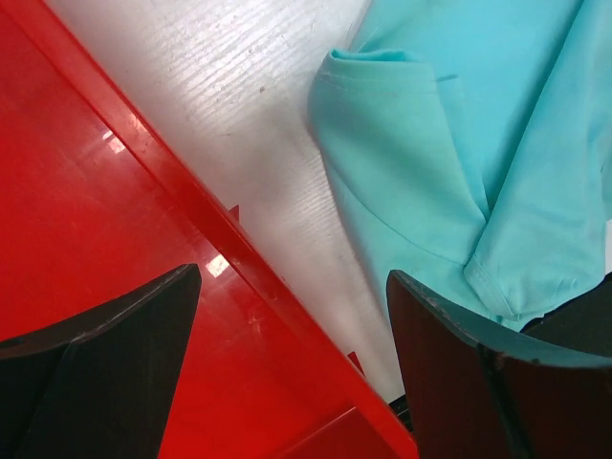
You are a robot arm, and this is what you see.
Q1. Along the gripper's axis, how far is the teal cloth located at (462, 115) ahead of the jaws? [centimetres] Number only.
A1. 13.5

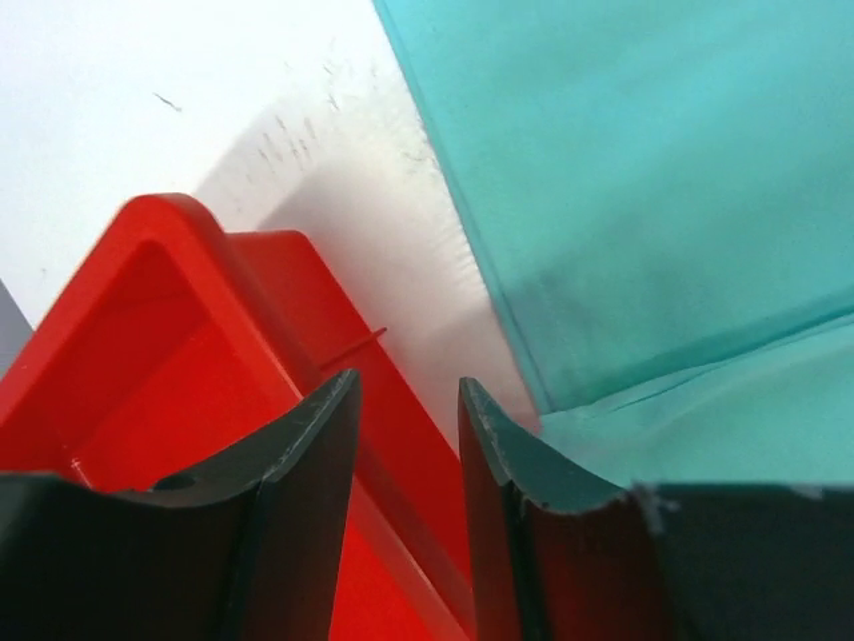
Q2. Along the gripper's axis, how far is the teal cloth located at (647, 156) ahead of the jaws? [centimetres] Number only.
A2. 6.8

